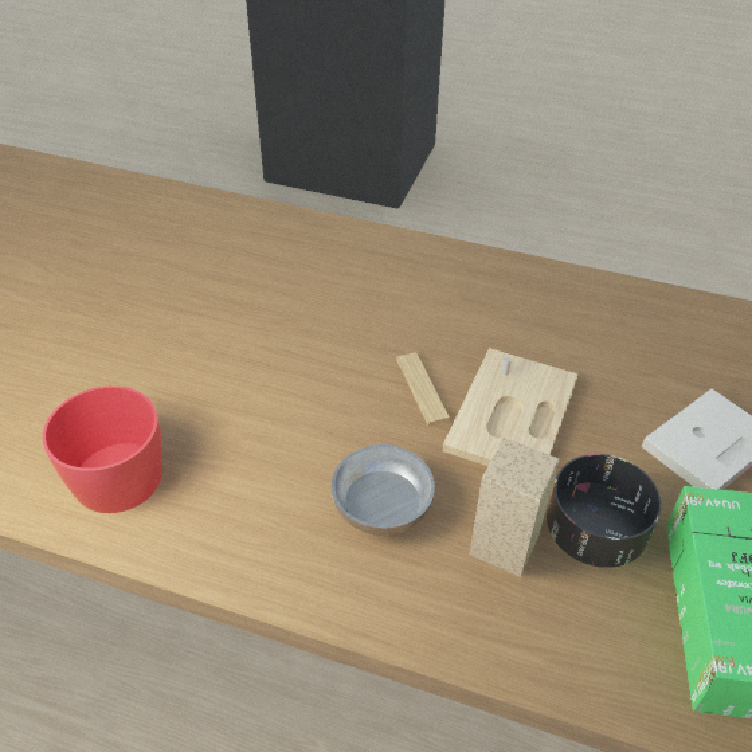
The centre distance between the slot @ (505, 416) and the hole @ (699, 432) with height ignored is 7 inches.
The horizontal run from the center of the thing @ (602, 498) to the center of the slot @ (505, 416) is 5 inches.
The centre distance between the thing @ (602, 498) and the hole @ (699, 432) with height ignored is 6 inches.
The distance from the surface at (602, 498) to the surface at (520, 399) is 5 inches.
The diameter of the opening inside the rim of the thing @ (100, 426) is 3 inches.
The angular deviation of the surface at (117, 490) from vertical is 7 degrees.
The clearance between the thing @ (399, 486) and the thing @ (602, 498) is 4 inches.
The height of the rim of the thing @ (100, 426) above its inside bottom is 3 inches.
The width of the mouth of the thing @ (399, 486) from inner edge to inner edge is 3 inches.
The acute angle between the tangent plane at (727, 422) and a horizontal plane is 0 degrees.
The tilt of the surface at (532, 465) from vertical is 90 degrees.
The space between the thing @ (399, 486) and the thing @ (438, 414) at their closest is 2 inches.
